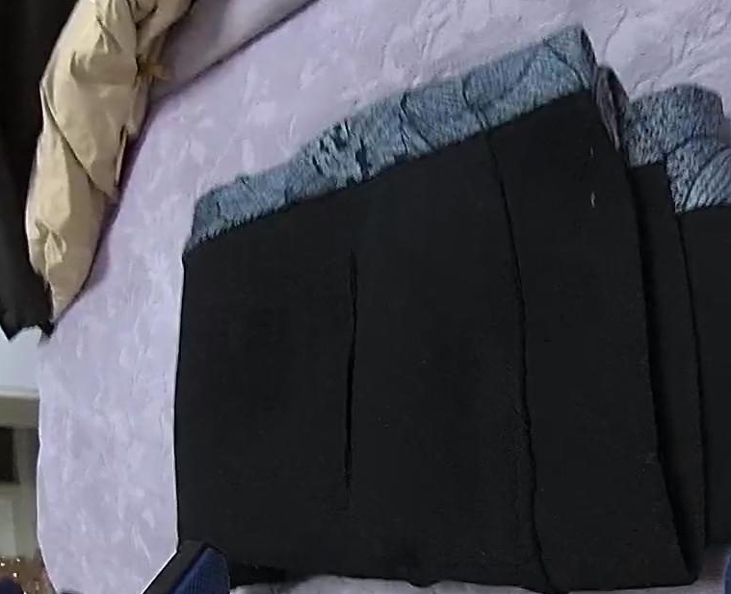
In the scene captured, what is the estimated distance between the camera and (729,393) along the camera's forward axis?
0.155 m

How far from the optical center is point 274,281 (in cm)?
27.4

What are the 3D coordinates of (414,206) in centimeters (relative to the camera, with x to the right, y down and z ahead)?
(1.8, -3.5, 22.8)

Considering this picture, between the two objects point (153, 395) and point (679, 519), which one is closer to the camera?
point (679, 519)

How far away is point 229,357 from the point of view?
0.937ft

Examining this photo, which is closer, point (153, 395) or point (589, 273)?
point (589, 273)

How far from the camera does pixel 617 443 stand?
5.94 inches

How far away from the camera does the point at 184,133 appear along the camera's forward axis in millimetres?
491

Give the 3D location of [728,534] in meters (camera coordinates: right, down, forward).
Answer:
(0.110, 0.072, 0.147)

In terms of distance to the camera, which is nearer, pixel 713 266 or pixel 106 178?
pixel 713 266

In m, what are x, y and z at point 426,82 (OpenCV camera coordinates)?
(0.028, -0.113, 0.295)

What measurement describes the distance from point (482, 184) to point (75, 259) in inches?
19.84

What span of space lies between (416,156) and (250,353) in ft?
0.393

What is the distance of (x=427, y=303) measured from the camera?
8.55 inches

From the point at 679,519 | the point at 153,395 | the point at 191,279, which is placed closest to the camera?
the point at 679,519

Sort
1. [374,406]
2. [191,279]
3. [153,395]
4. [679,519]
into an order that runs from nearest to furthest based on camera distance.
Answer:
[679,519]
[374,406]
[191,279]
[153,395]

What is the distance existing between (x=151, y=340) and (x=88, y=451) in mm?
181

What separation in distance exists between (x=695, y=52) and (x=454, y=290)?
14.4 centimetres

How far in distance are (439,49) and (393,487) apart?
0.713 feet

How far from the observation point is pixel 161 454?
0.431m

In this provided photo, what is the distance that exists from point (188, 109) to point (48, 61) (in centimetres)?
18.4

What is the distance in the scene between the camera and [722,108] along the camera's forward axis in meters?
0.195

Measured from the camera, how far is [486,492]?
0.178 m
